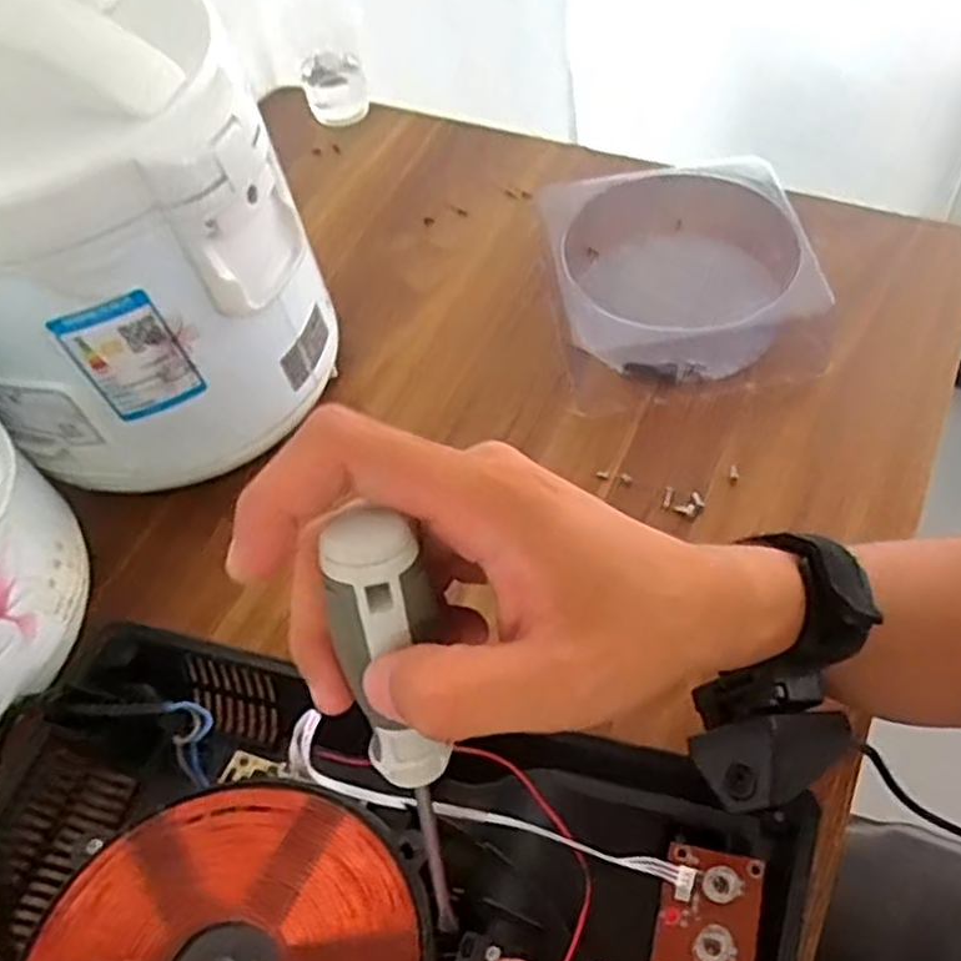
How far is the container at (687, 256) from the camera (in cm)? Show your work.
Edge pixels: (555, 279), (826, 279)
True size ~ 18.2 cm
Size in the image = 826 - 555 = 271 px
Focal length ~ 840 px
Distance from the camera = focal length * true size / size in the image = 840 * 18.2 / 271 = 56.4 cm
